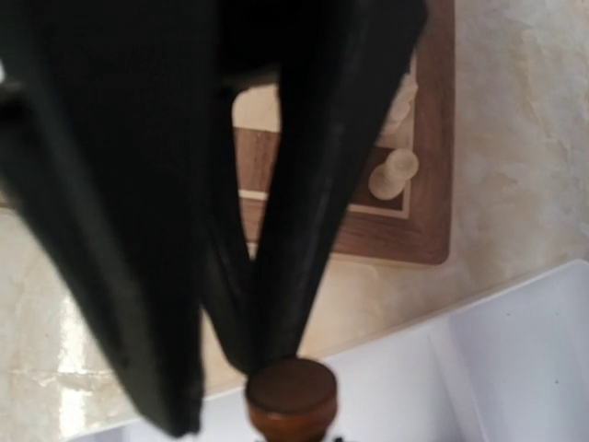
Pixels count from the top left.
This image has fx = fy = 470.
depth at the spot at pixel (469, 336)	9.1 inches
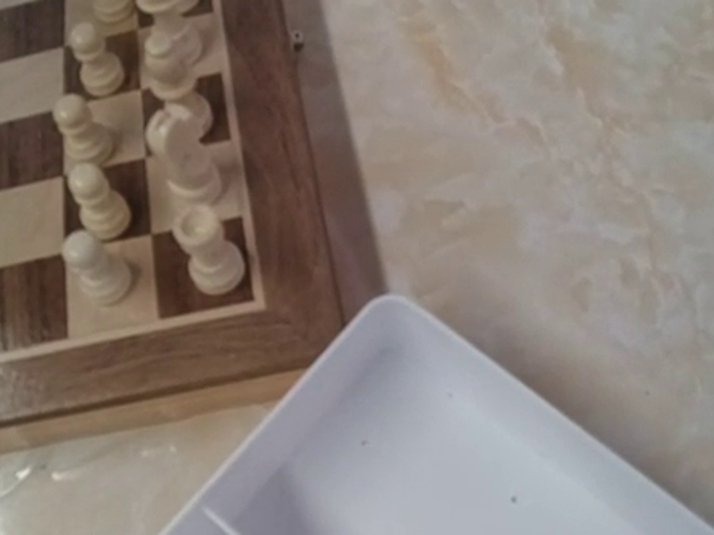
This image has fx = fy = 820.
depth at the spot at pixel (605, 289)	10.6 inches
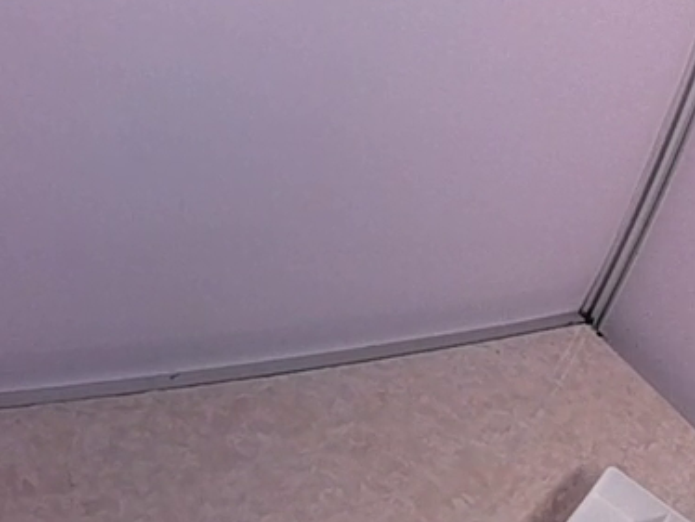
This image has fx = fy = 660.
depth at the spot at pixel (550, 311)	36.7 inches
